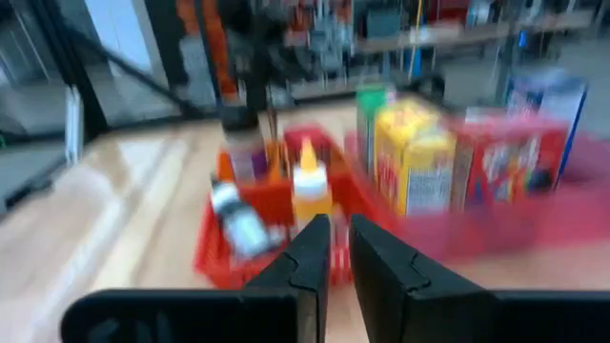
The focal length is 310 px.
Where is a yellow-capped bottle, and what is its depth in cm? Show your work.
Pixel: (312, 196)
Edges: (293, 186), (326, 181)
Size in the image = sqrt((326 - 293)^2 + (186 - 181)^2) = 33 px
Physical size: about 2.6 cm
Depth = focal length * physical size / size in the image = 310 * 2.6 / 33 = 24.4 cm
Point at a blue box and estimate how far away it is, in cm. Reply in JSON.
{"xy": [547, 90], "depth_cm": 30.5}
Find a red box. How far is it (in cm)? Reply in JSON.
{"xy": [509, 147], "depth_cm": 23.5}
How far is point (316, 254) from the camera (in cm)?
7.3
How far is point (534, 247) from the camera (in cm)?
28.4
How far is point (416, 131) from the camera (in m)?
0.232
